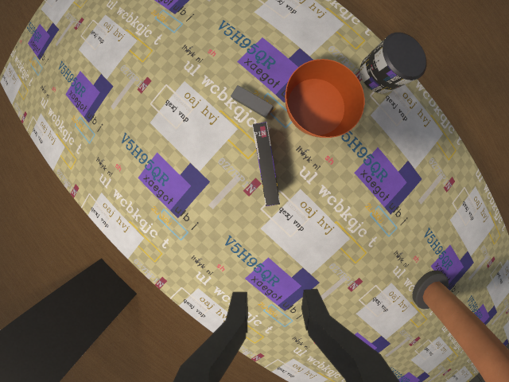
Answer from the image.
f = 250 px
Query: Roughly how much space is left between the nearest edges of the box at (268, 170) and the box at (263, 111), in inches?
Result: 0.5 inches
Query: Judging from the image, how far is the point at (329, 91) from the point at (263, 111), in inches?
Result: 4.7 inches
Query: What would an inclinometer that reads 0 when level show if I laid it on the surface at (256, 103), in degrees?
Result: 1°
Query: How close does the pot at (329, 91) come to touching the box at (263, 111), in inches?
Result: 0.8 inches
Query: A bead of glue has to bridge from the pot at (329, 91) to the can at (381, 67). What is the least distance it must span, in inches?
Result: 1.7 inches
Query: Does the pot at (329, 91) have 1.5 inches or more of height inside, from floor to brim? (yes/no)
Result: yes
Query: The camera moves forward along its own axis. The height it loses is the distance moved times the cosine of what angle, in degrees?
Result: 10°
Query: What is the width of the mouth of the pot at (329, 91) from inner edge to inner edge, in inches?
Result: 4.3 inches
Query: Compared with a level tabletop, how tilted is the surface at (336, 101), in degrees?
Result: 0°
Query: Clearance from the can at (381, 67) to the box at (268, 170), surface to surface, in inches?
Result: 7.3 inches
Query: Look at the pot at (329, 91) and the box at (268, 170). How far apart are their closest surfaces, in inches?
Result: 1.3 inches
